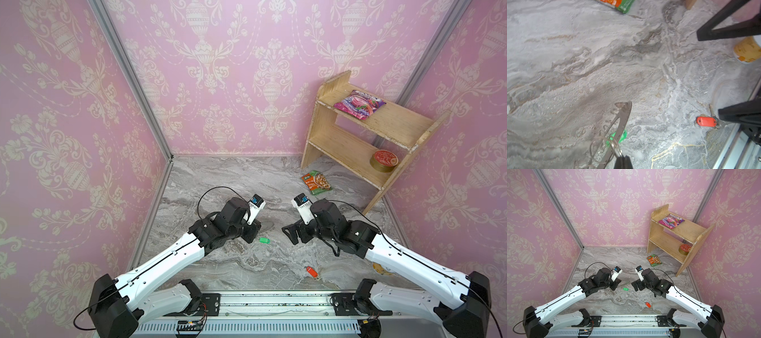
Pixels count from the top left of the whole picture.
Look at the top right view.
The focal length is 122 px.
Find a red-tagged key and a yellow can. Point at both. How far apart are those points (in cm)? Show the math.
Red-tagged key: pixel (706, 121), depth ≈ 30.2 cm
Yellow can: pixel (752, 48), depth ≈ 35.0 cm
Difference across the image ≈ 24.9 cm
Depth difference = 35.0 - 30.2 = 4.8 cm
Distance = √(difference across the image² + depth difference²) = √(24.9² + 4.8²) = 25.4 cm
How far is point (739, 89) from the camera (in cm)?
35.4
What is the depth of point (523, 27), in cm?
31.8
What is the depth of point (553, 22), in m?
0.336
